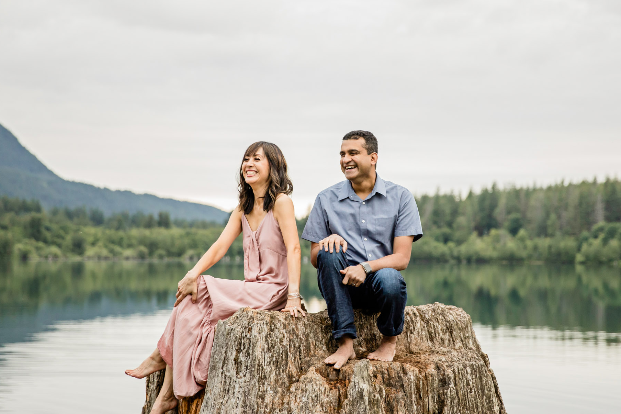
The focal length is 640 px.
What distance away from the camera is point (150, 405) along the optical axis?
567cm

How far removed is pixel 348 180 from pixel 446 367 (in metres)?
1.71

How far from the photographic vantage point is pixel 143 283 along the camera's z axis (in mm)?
44369

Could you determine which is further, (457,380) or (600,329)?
(600,329)

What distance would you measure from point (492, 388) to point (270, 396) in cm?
170

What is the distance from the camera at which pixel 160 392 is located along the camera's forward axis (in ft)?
17.3

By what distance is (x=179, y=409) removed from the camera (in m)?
5.26

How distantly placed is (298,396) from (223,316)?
0.99 metres

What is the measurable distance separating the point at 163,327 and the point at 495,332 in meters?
10.2

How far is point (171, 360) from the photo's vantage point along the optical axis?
515cm

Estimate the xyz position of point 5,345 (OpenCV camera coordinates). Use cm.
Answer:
(-749, 340, 1565)

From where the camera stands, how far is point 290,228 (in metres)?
5.31

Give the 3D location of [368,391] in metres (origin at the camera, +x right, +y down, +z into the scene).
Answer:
(0.40, 1.26, 4.36)

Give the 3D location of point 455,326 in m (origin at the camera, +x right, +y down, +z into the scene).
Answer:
(1.25, 1.04, 5.48)

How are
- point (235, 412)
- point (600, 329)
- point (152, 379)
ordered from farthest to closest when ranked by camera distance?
point (600, 329) > point (152, 379) > point (235, 412)

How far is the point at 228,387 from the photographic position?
461cm

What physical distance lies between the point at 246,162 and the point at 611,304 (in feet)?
97.7

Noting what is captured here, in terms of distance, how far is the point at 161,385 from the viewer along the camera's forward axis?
5.60m

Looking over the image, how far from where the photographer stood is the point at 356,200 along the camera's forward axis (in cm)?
520

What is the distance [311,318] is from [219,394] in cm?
89

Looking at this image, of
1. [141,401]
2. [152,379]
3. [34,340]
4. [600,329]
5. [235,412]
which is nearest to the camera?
[235,412]

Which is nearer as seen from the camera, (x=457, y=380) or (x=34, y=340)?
(x=457, y=380)

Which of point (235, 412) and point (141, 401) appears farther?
point (141, 401)
